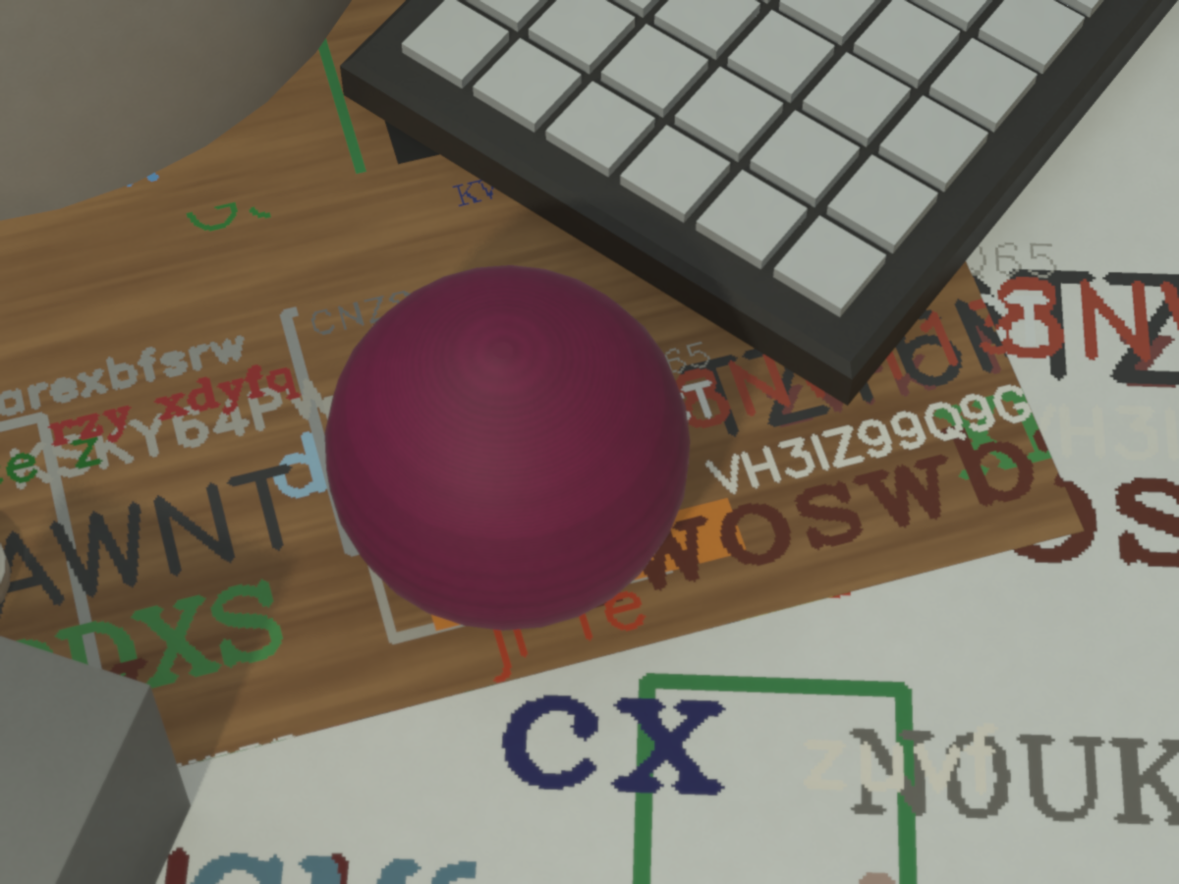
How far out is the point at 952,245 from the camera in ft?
1.717

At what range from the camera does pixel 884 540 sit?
0.504 metres

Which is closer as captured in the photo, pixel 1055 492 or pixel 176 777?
pixel 176 777

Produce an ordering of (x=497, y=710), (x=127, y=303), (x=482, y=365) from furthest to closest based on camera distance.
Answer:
(x=127, y=303) → (x=497, y=710) → (x=482, y=365)

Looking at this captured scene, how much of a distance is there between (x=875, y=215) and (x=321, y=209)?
0.116m

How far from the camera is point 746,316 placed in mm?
517

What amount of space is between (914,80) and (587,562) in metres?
0.147

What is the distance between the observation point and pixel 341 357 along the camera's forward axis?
1.723 ft

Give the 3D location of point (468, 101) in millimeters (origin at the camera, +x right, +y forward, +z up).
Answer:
(-25, 540, 71)

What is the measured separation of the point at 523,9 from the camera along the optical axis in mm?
549

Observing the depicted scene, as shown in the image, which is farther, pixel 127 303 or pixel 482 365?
pixel 127 303

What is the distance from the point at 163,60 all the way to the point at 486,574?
139 mm

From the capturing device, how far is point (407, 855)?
1.547ft

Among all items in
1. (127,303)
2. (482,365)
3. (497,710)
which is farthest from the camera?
(127,303)

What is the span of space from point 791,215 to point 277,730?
5.72 inches

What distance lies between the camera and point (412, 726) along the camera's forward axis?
1.589 feet

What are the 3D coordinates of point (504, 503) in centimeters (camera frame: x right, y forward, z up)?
(-1.5, 44.4, -1.0)

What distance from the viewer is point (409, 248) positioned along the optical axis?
0.539 metres

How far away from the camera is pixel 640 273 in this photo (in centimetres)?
53.1

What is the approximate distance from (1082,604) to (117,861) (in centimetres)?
18.8

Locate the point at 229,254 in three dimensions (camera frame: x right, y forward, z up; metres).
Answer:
(-0.075, 0.538, 0.039)

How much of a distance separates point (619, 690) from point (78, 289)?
143 mm
